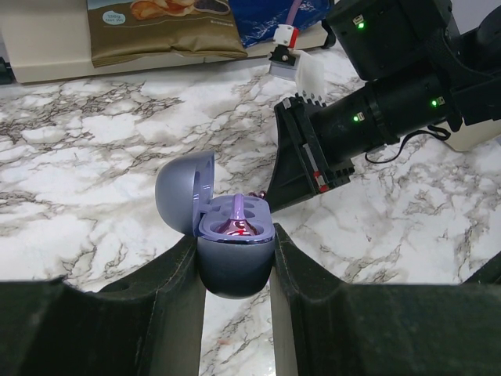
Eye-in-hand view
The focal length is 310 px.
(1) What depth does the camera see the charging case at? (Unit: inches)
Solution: 3.7
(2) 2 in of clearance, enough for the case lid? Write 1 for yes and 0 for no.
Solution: 1
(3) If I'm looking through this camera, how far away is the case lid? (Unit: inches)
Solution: 4.9
